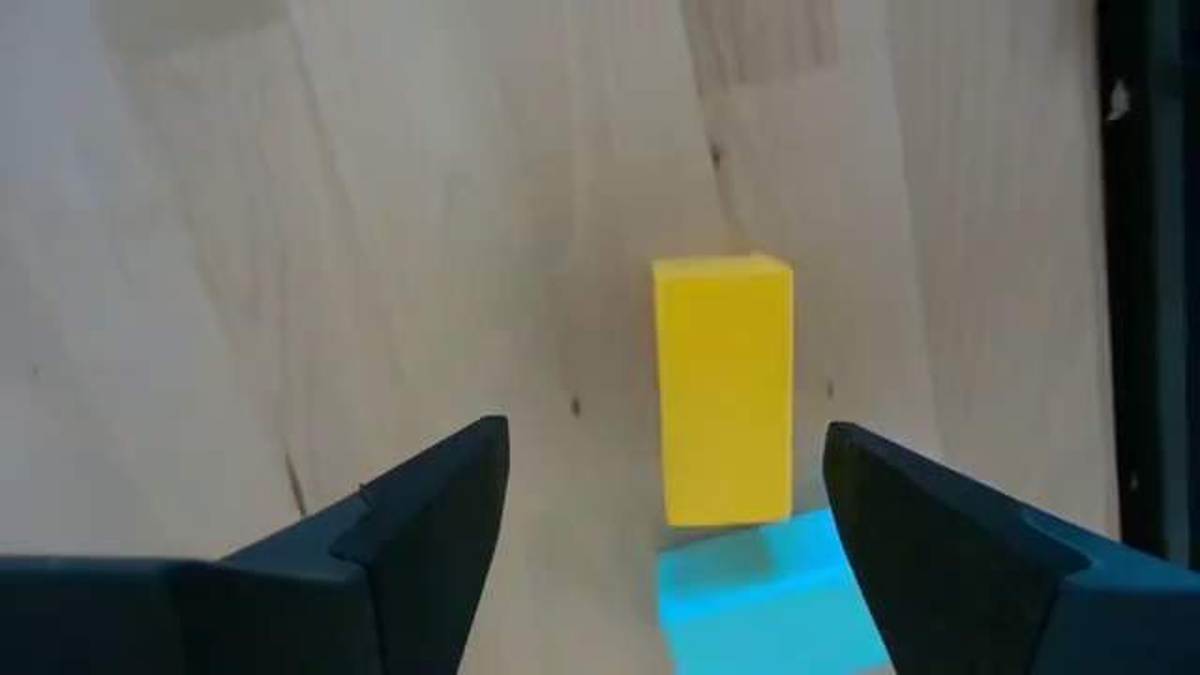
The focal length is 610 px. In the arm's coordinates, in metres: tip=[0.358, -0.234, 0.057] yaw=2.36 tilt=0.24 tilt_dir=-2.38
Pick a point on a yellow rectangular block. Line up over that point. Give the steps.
Yellow rectangular block: at (722, 383)
Where the gripper would land: (640, 383)
Gap right in the image ≈ 0.017 m
Gap up in the image ≈ 0.006 m
Image right, in the arm's axes = (cos(yaw), sin(yaw)) = (cos(2.36), sin(2.36)) = (-0.710, 0.704)
Image up, in the arm's axes = (-sin(yaw), cos(yaw)) = (-0.704, -0.710)
Move = gap right · image right + gap up · image up = 0.017 · (-0.710, 0.704) + 0.006 · (-0.704, -0.710) = (-0.016, 0.008) m
Target = tip + move = (0.358, -0.234) + (-0.016, 0.008) = (0.342, -0.226) m
Distance to move = √((-0.016)² + 0.008²) = 0.018 m
Lined up to begin with (within 0.02 m)? 0.018 < 0.02, so yes
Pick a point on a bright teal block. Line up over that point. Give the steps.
Bright teal block: at (773, 599)
Where the gripper would land: (640, 383)
Gap right in the image ≈ 0.034 m
Gap up in the image ≈ -0.054 m
Image right, in the arm's axes = (cos(yaw), sin(yaw)) = (cos(2.36), sin(2.36)) = (-0.710, 0.704)
Image up, in the arm's axes = (-sin(yaw), cos(yaw)) = (-0.704, -0.710)
Move = gap right · image right + gap up · image up = 0.034 · (-0.710, 0.704) + (-0.054) · (-0.704, -0.710) = (0.014, 0.062) m
Target = tip + move = (0.358, -0.234) + (0.014, 0.062) = (0.372, -0.172) m
Distance to move = √(0.014² + 0.062²) = 0.064 m
Lined up to begin with (within 0.02 m)? 0.064 ≥ 0.02, so no
